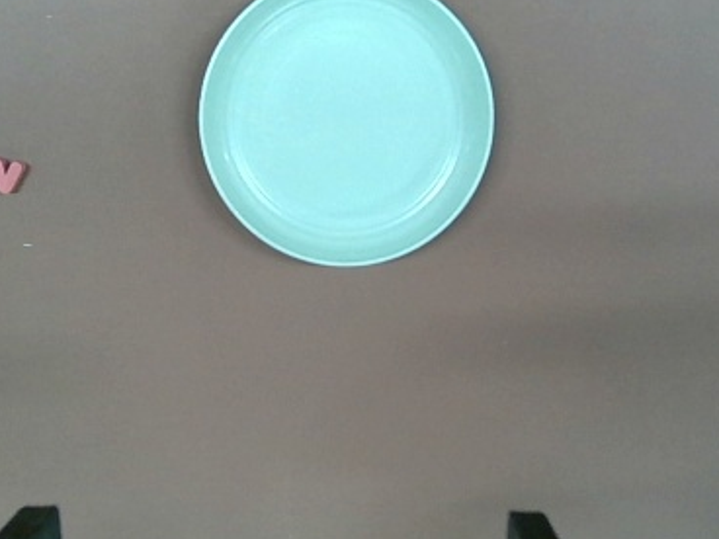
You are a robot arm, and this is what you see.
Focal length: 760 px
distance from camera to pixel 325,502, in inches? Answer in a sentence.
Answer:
Pixel 325,502 sits 24.3 in from the camera.
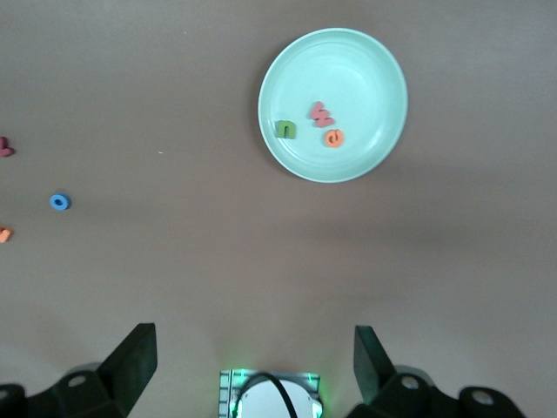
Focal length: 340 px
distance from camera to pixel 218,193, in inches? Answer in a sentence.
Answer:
Pixel 218,193 sits 20.2 in from the camera.
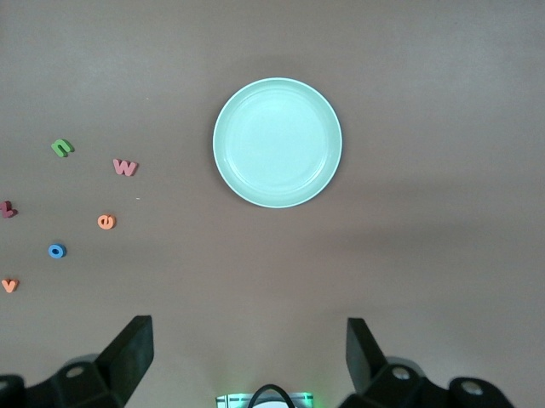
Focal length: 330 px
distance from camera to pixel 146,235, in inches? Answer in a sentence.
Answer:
Pixel 146,235 sits 22.4 in from the camera.
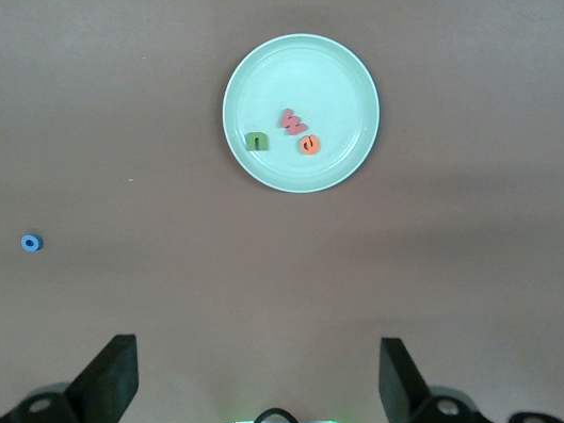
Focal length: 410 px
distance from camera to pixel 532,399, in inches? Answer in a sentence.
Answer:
Pixel 532,399 sits 26.6 in from the camera.
